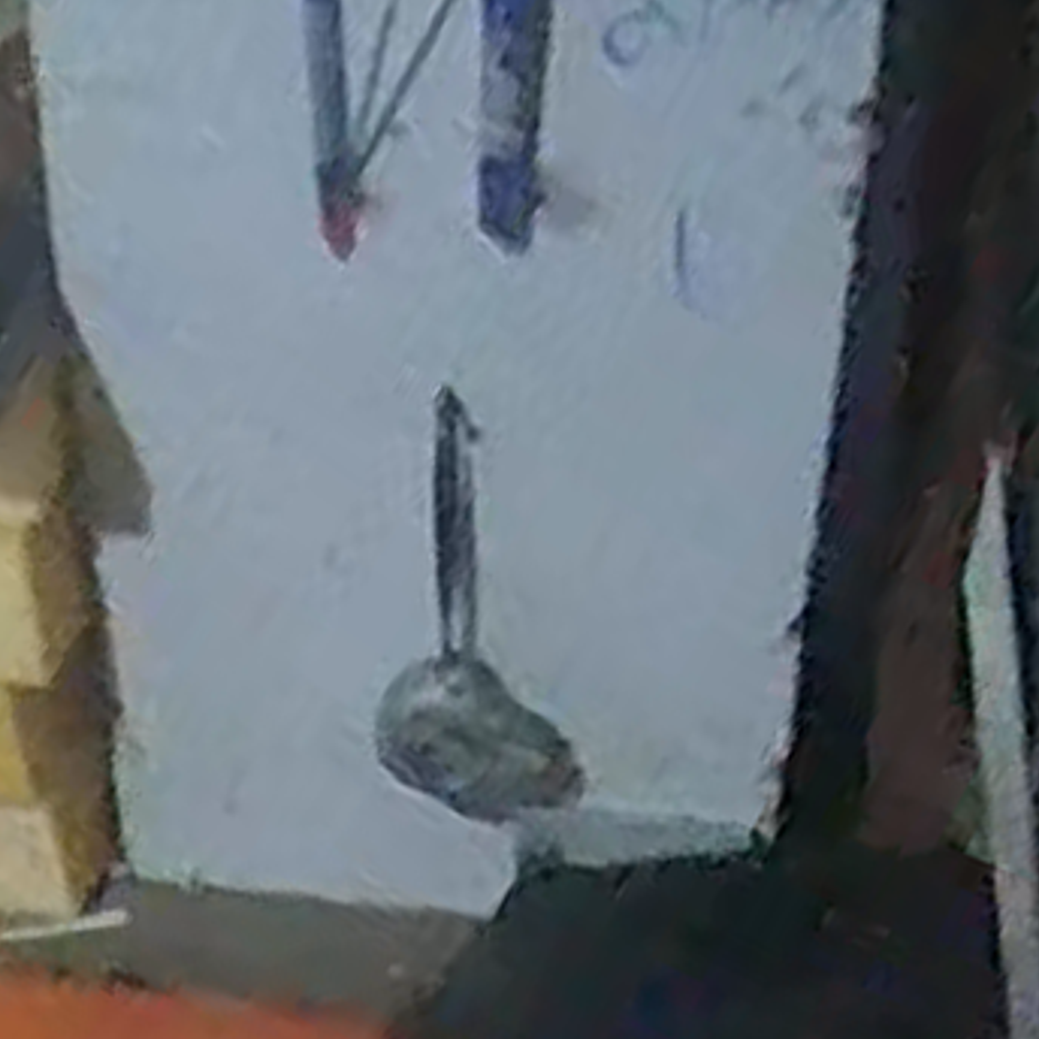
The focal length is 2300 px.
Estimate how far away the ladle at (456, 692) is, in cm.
100.4
